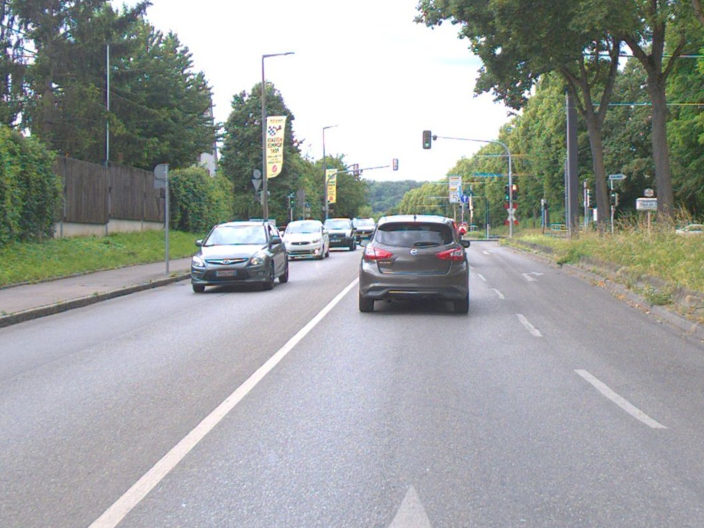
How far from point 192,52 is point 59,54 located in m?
15.1

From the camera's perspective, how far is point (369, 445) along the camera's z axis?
7.16 m

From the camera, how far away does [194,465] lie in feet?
22.3

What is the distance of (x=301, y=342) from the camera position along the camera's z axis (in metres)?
13.1

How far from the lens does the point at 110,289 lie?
24.2 m

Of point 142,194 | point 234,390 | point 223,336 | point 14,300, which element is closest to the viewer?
point 234,390

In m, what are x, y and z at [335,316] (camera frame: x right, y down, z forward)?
(-0.24, 0.77, 16.41)

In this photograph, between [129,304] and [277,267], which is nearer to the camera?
[129,304]

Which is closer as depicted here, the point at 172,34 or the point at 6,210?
the point at 6,210

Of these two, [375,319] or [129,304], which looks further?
[129,304]

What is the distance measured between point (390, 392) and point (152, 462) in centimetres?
282

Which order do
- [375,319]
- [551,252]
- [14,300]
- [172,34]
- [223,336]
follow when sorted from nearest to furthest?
1. [223,336]
2. [375,319]
3. [14,300]
4. [551,252]
5. [172,34]

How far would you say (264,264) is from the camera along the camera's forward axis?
79.4 ft

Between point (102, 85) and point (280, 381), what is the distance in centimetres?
3604

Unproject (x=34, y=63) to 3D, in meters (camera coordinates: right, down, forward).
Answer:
(-12.59, -7.62, 43.29)

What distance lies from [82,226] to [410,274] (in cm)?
2376

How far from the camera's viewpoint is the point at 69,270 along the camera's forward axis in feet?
93.5

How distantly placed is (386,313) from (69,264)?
1527cm

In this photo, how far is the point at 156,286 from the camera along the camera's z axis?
88.4 feet

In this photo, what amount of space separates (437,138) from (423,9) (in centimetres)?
2555

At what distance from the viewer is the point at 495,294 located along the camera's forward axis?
20.9 metres

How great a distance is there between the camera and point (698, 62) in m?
60.0

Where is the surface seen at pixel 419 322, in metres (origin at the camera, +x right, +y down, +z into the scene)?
(0.97, 0.81, 15.34)
